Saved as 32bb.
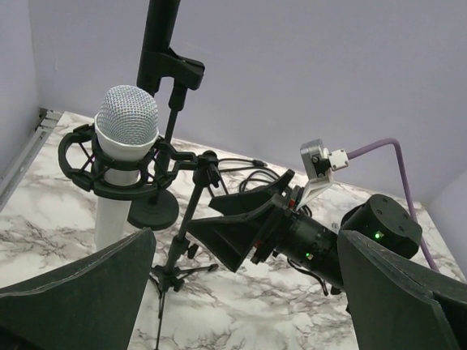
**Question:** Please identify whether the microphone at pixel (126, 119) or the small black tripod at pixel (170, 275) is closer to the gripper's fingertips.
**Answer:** The microphone

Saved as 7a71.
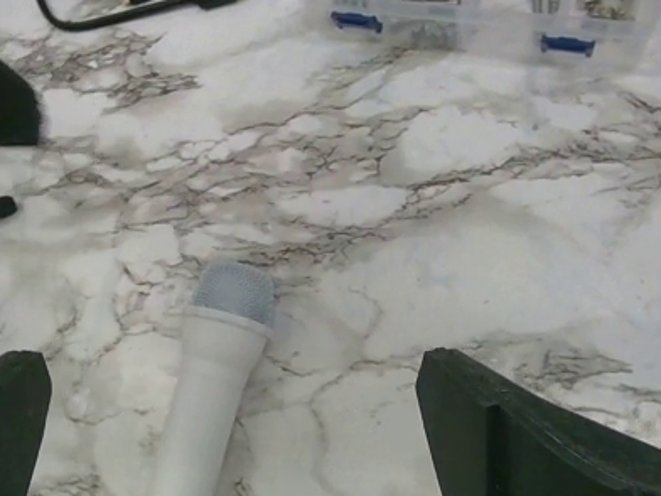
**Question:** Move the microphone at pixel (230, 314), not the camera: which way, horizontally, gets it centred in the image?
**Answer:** Right

